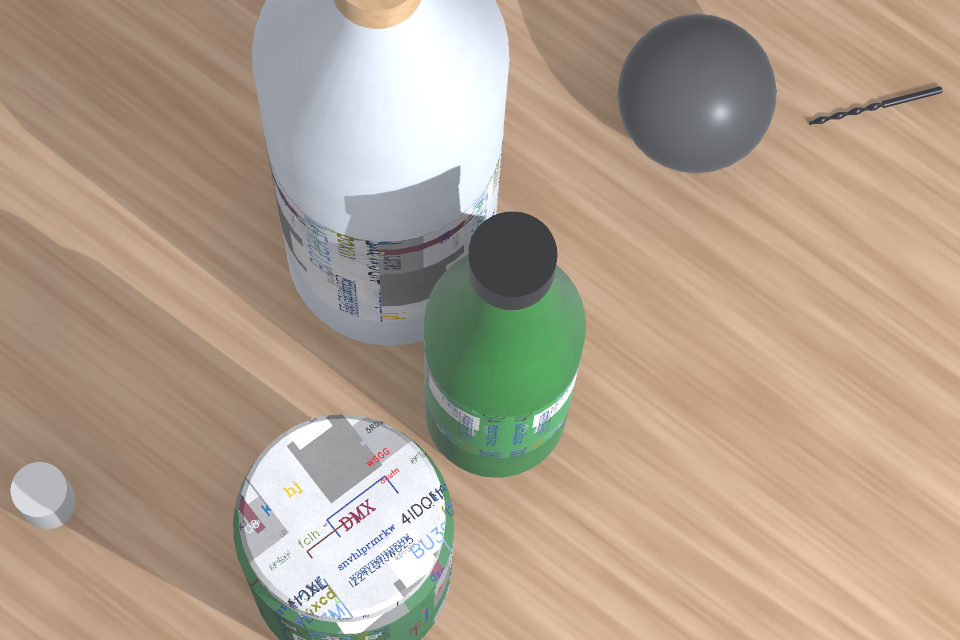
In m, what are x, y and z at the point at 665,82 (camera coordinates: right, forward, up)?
(0.076, 1.090, 0.097)

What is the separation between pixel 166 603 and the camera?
109.5cm

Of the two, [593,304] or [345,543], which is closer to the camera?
[345,543]

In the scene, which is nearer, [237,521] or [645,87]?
[237,521]

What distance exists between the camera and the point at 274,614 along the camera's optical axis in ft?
3.291

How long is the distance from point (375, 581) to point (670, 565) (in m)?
0.175

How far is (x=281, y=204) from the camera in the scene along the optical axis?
1.011 m

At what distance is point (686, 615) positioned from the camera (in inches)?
43.20

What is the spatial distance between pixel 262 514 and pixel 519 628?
161 millimetres

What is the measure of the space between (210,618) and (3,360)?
0.141 meters

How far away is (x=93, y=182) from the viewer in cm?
114.0

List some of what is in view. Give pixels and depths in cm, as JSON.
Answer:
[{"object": "bottle", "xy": [502, 349], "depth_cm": 94.8}, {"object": "ball", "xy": [696, 93], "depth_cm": 108.7}]

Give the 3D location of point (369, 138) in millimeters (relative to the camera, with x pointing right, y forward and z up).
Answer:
(-37, 887, 60)

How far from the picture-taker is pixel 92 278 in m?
1.129

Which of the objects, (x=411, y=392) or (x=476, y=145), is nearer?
(x=476, y=145)

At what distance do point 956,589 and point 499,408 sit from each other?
23.6cm

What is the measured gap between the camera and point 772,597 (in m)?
1.100

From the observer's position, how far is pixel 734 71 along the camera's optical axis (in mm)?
1090
